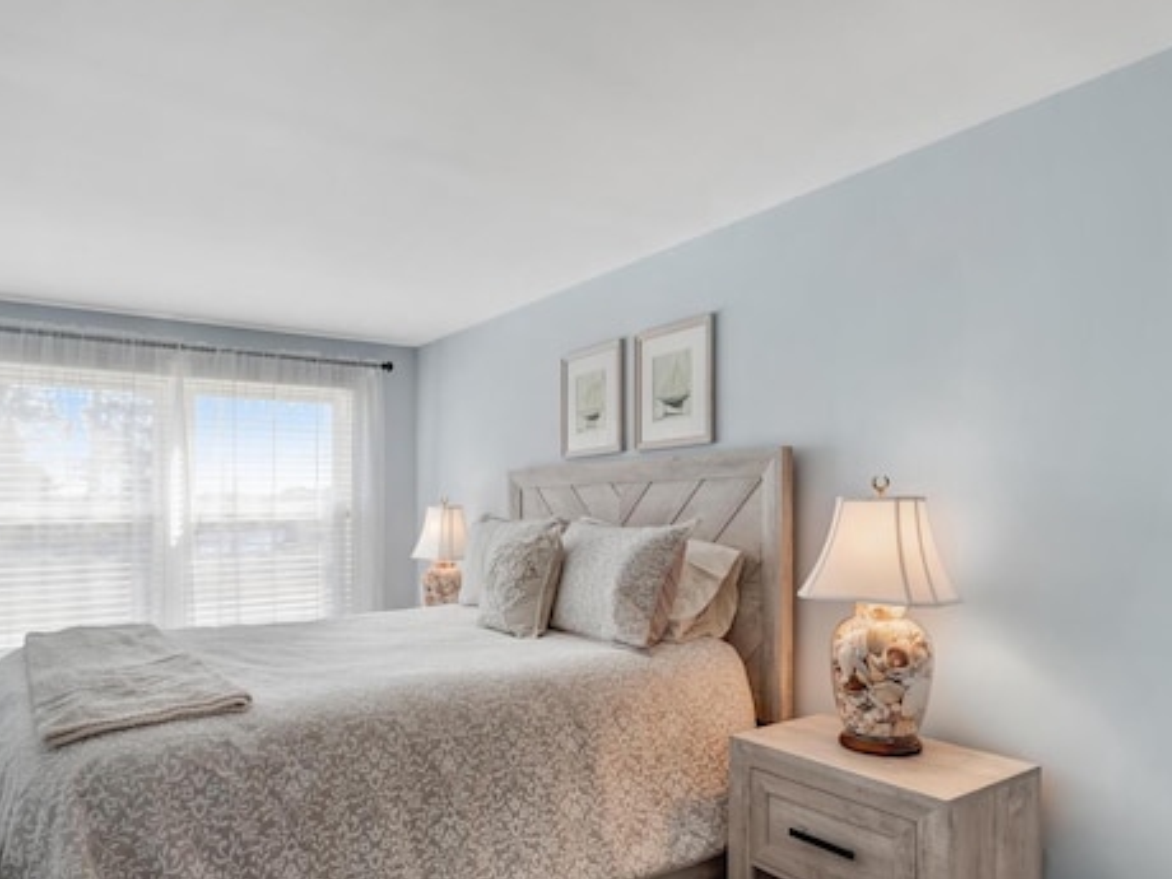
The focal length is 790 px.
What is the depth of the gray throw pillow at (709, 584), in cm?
268.2
